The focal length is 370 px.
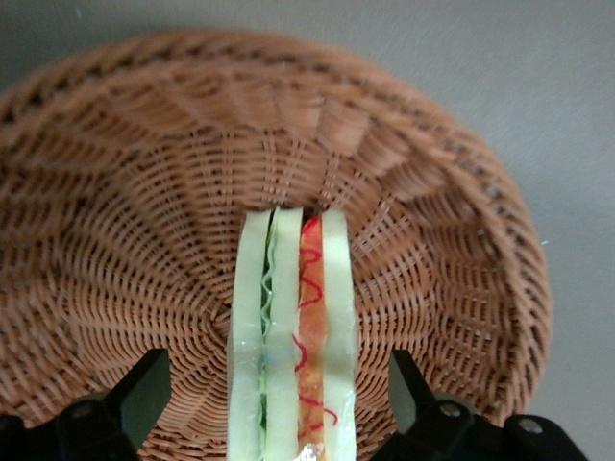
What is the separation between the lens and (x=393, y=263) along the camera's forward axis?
0.661ft

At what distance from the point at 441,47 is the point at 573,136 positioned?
8.5cm

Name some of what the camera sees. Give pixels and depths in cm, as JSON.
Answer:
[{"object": "basket", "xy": [135, 241], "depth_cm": 19.6}, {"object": "sandwich", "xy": [292, 308], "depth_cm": 15.1}]

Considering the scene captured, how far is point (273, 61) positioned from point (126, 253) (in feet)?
0.424

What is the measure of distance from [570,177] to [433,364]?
0.422ft

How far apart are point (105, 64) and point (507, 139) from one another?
184 mm

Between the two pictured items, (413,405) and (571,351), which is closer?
(413,405)

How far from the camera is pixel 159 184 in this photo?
0.185 meters

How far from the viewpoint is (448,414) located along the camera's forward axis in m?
0.102

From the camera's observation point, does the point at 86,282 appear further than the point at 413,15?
Yes

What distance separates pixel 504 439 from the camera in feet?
0.321

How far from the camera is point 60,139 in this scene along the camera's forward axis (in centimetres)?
15.1

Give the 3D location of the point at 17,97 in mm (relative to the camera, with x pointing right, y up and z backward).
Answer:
(-104, 49, -132)

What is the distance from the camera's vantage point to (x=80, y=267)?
0.201m

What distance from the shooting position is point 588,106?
0.609ft

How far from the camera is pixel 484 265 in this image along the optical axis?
6.73 inches

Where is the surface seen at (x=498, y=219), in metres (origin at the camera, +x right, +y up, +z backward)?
(0.075, 0.007, -0.148)

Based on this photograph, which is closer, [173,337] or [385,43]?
[385,43]
